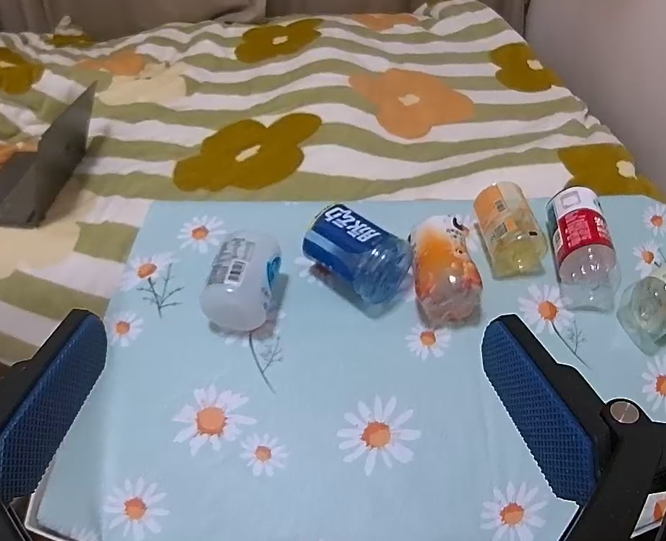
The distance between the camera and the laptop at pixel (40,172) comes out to 26.1 inches.
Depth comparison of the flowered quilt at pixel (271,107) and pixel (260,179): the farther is the flowered quilt at pixel (271,107).
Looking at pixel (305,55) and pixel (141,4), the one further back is pixel (141,4).
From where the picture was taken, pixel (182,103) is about 39.0 inches away.
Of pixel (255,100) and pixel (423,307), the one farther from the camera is pixel (255,100).
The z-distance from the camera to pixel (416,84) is 40.0 inches.
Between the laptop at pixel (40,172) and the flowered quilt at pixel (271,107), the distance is 20.6 inches.
